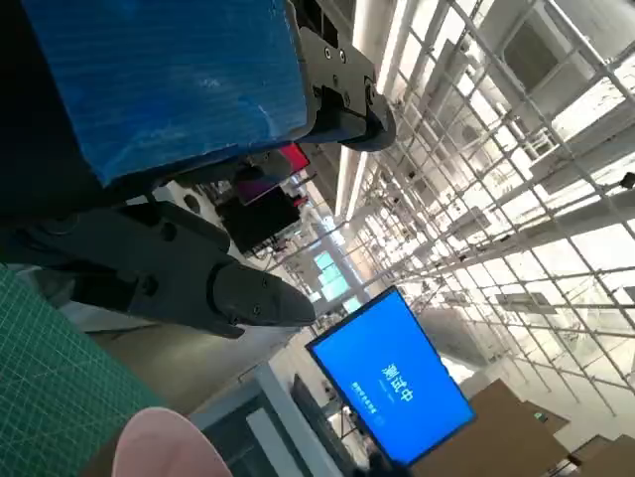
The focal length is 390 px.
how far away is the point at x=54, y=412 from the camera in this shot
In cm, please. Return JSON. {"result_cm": 35.4}
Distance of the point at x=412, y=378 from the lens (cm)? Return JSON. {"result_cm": 109.9}
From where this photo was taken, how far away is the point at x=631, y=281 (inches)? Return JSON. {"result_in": 125.4}
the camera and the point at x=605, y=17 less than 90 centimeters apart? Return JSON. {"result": false}
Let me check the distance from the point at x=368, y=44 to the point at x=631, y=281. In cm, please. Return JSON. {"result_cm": 328.6}
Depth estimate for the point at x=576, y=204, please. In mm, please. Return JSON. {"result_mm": 3176}
